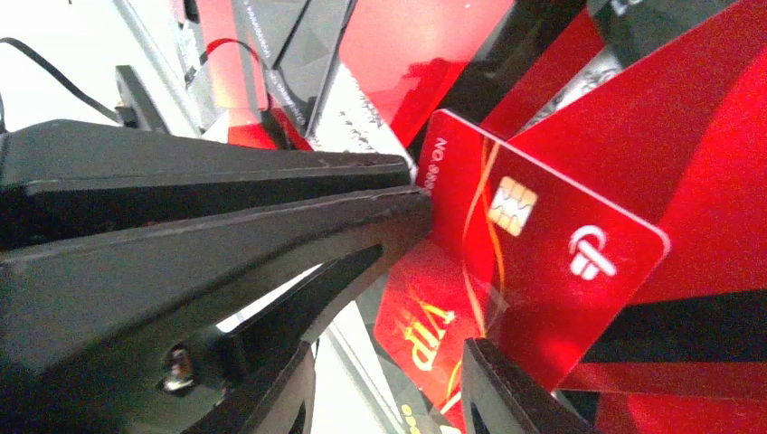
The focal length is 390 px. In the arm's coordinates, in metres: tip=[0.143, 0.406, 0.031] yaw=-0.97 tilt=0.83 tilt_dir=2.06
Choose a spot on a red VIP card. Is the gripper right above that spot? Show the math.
Red VIP card: pixel (536, 258)
Spot straight below the gripper: (446, 325)
Gap right in the picture ≈ 0.023 m
Gap up in the picture ≈ 0.029 m
Picture right, in the arm's axes = (cos(yaw), sin(yaw)) = (cos(-0.97), sin(-0.97)) = (0.565, -0.825)
Picture up, in the arm's axes = (-sin(yaw), cos(yaw)) = (0.825, 0.565)
Move = gap right · picture right + gap up · picture up = 0.023 · (0.565, -0.825) + 0.029 · (0.825, 0.565) = (0.037, -0.003) m
New position = tip + move = (0.143, 0.406) + (0.037, -0.003) = (0.180, 0.403) m
Distance to move = √(0.037² + (-0.003)²) = 0.037 m
Lined up (within 0.02 m)? 0.037 ≥ 0.02, so no
